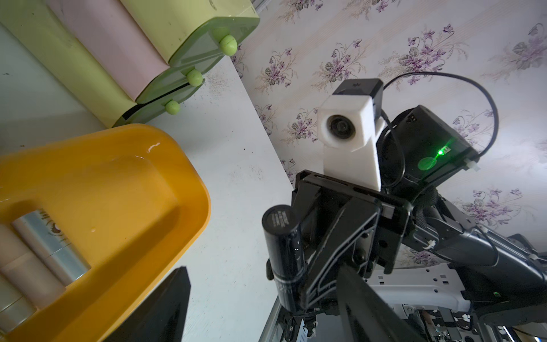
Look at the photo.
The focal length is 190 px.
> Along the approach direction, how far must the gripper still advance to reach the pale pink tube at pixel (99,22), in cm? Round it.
17 cm.
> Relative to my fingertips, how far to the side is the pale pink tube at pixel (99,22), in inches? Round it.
Left: 7 in.
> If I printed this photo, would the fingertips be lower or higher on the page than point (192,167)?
Lower.
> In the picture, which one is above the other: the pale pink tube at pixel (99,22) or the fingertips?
The pale pink tube at pixel (99,22).
